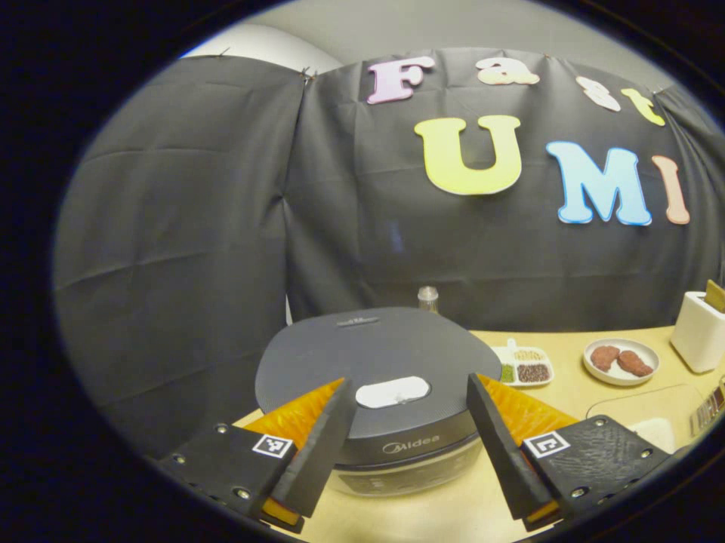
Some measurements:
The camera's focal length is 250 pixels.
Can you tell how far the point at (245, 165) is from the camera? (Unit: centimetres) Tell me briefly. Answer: Approximately 79cm.
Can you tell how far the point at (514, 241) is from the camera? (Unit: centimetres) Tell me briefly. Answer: Approximately 57cm.
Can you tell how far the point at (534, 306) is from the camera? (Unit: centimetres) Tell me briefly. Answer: Approximately 56cm.
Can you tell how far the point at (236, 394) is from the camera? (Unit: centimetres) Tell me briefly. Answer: Approximately 71cm.
